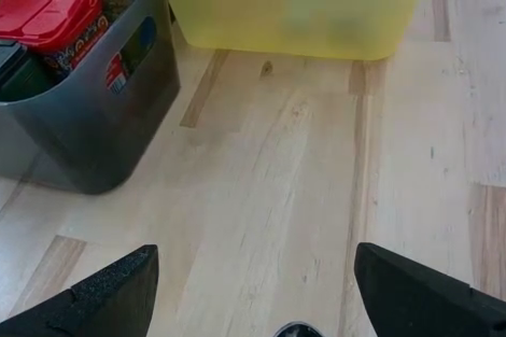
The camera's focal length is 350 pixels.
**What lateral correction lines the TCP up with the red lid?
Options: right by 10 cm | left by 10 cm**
left by 10 cm

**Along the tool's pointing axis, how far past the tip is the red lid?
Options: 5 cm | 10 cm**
10 cm

